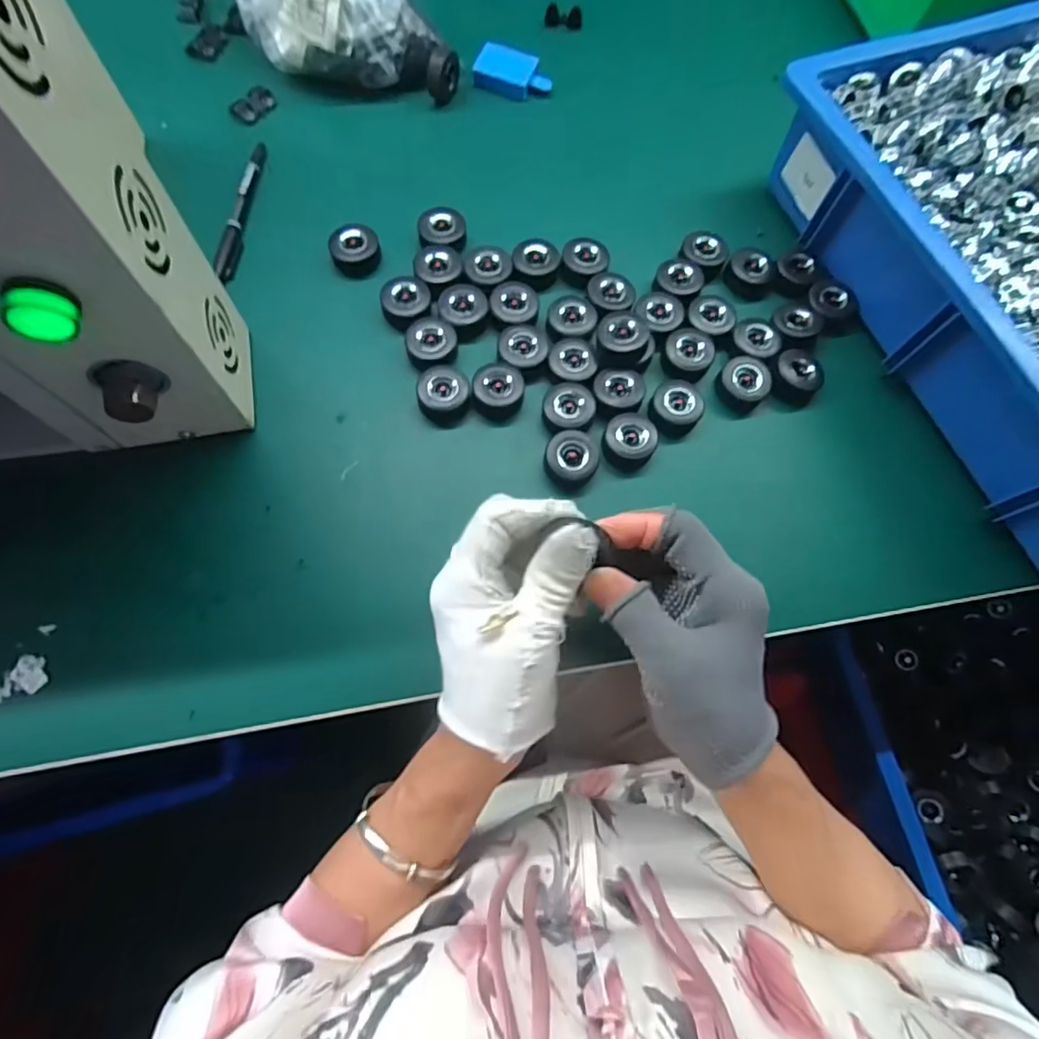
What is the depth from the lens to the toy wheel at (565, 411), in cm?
41.5
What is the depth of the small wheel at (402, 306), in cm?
43.5
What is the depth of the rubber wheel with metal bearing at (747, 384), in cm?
43.2
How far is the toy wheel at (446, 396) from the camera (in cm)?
41.7
